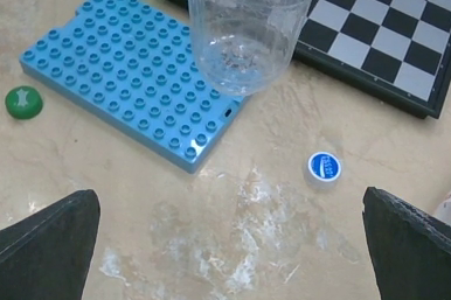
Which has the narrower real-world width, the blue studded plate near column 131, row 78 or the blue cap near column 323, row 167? blue cap
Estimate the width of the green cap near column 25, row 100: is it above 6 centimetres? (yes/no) No
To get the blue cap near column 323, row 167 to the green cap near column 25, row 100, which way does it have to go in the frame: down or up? up
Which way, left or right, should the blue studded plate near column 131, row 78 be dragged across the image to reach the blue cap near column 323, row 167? right
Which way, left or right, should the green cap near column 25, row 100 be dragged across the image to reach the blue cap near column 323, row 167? right
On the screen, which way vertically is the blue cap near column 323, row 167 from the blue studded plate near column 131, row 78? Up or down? down
